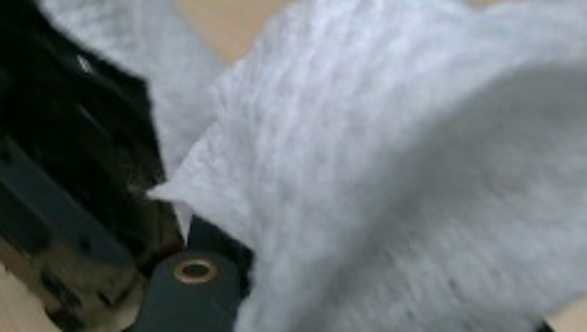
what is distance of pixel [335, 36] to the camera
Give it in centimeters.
about 6.9 cm
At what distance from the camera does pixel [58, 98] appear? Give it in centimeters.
about 14.0 cm
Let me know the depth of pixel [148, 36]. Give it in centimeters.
about 12.6 cm
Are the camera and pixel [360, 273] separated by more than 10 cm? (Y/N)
N
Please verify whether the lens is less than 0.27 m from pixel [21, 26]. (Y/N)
Y
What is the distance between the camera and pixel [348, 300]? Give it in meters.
about 0.067 m
